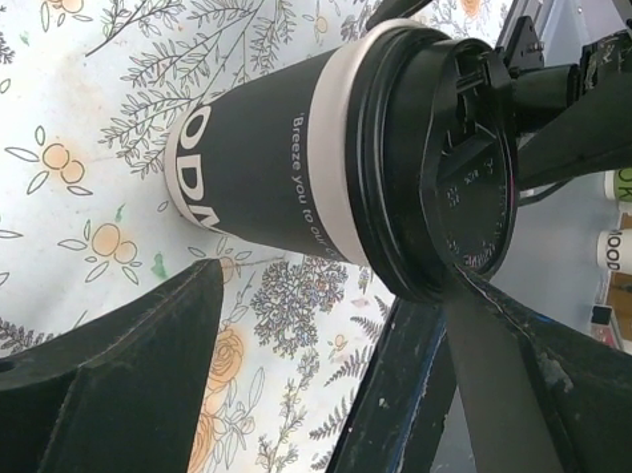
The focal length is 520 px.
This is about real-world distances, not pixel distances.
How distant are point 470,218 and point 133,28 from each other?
154mm

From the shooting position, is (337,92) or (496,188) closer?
(337,92)

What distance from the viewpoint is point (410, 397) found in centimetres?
39.3

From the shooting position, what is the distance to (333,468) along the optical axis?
1.086 ft

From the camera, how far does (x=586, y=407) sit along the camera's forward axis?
0.213 ft

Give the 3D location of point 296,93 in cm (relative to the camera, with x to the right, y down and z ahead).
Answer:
(-0.6, -4.4, 16.0)

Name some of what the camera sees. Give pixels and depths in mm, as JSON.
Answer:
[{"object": "cup", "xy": [274, 188], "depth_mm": 162}]

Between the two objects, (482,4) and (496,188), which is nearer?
(496,188)

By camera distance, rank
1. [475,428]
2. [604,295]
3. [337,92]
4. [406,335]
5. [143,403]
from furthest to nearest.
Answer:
[604,295] → [406,335] → [337,92] → [475,428] → [143,403]

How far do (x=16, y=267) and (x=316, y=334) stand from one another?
6.53 inches

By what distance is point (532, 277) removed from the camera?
58.8 centimetres

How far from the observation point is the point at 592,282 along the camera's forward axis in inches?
31.45

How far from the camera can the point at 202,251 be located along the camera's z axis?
244 millimetres

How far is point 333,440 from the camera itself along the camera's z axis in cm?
32.3

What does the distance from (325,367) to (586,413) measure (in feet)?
0.841

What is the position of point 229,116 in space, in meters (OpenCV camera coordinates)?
(-0.031, -0.043, 0.186)

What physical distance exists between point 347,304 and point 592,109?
0.180 meters

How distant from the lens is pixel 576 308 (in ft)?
2.419
